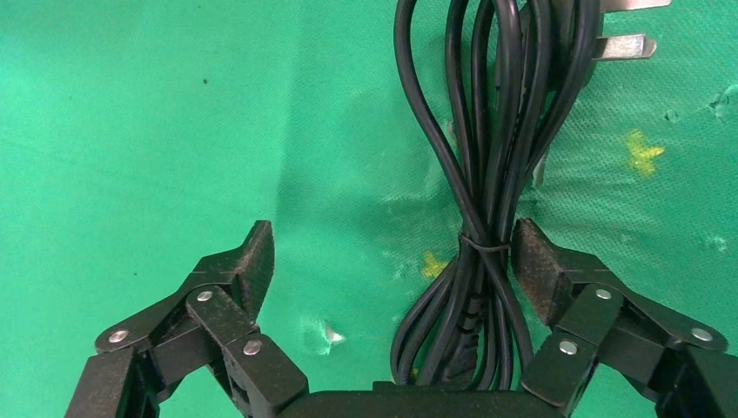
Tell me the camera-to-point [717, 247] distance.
~14.5 cm
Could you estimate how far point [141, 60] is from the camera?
~20.1 cm
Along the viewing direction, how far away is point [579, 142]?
~15.2 cm
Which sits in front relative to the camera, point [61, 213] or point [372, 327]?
point [372, 327]
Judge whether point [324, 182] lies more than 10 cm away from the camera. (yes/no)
yes
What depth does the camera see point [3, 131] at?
~24.9 cm
